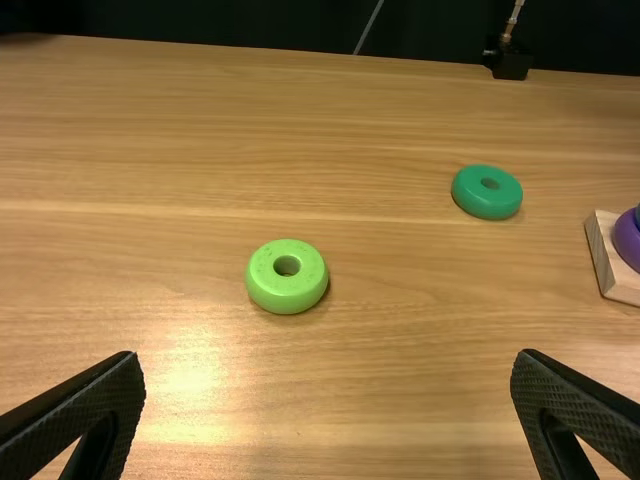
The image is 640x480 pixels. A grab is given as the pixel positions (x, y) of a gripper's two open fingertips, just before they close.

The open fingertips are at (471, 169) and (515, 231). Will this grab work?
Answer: Yes

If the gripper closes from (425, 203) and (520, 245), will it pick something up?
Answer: No

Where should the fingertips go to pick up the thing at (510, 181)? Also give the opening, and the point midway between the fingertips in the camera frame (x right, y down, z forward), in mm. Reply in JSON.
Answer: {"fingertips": [[439, 181], [529, 215]], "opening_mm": 79, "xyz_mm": [137, -35, 335]}

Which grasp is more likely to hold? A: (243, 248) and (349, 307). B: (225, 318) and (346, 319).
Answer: A

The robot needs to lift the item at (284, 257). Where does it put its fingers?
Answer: [[230, 283], [342, 283]]

